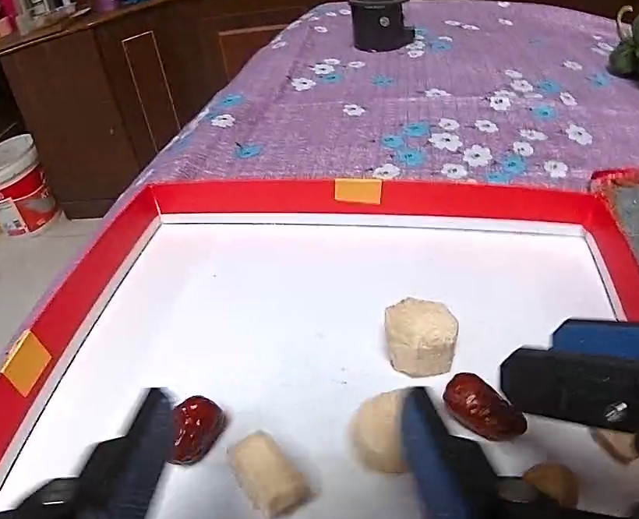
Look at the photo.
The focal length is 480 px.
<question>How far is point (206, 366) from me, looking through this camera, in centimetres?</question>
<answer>20 cm</answer>
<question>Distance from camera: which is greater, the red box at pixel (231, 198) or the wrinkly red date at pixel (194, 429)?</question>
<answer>the red box</answer>
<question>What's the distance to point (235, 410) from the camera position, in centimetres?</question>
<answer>18 cm</answer>
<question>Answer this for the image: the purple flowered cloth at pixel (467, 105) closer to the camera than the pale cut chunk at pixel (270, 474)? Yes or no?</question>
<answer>no</answer>
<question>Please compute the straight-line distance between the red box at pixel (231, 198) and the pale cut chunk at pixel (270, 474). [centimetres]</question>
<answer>17 cm</answer>
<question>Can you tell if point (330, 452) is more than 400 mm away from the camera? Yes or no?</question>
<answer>no</answer>
